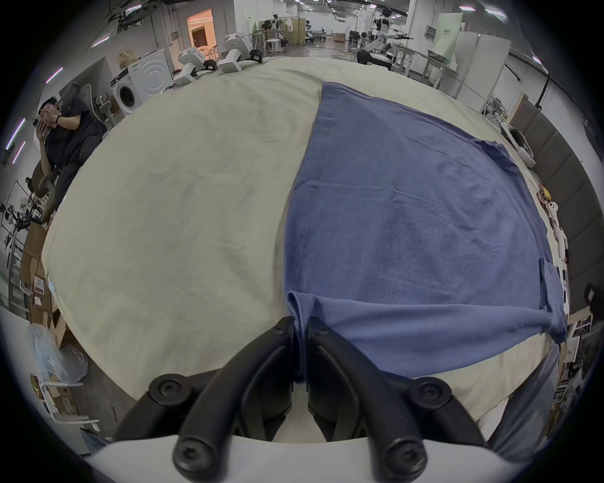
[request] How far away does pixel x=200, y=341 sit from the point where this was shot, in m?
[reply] Approx. 0.105 metres.
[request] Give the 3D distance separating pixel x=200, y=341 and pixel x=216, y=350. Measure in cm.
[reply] Approx. 1.5 centimetres.
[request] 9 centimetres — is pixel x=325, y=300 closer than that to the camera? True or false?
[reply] False.
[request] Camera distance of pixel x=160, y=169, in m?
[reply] Approx. 0.178 metres.
